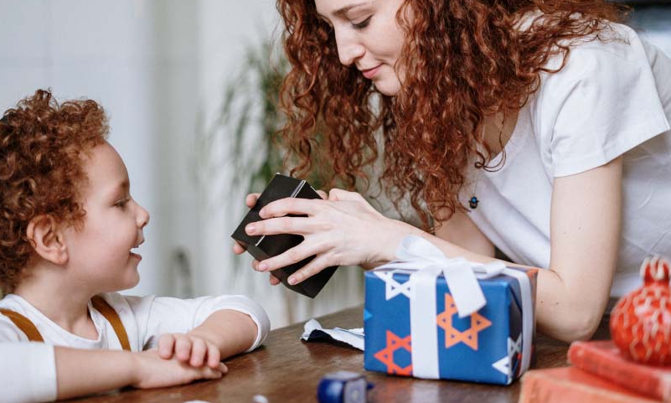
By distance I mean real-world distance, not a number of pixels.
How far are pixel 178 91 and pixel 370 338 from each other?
9.39 feet

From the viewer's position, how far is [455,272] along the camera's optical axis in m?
1.09

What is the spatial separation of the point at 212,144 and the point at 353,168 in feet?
6.89

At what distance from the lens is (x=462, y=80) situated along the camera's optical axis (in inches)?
60.4

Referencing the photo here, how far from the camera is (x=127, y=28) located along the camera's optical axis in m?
3.49

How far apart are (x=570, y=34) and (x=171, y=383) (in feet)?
2.96

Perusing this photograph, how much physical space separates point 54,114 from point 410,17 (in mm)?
639

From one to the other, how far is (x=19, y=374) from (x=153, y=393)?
173 millimetres

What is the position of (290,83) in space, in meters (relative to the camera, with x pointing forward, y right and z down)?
(1.84, -0.10, -0.26)

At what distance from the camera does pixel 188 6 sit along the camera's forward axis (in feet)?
12.8

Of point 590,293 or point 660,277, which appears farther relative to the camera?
point 590,293

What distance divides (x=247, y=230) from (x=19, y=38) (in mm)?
1980

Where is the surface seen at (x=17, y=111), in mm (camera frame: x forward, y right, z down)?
(1332, -509, -145)

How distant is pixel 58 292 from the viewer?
1.31 metres

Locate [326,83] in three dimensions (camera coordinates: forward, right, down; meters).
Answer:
(1.81, -0.02, -0.25)

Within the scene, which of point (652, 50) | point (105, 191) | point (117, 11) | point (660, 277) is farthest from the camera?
point (117, 11)

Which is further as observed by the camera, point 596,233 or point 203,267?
point 203,267

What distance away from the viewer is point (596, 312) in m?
1.34

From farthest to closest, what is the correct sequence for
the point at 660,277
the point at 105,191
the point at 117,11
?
the point at 117,11, the point at 105,191, the point at 660,277

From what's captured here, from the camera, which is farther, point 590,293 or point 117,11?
point 117,11

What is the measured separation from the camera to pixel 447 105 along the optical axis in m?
1.52

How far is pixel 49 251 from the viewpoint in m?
1.29

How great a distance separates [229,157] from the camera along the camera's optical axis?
3577mm
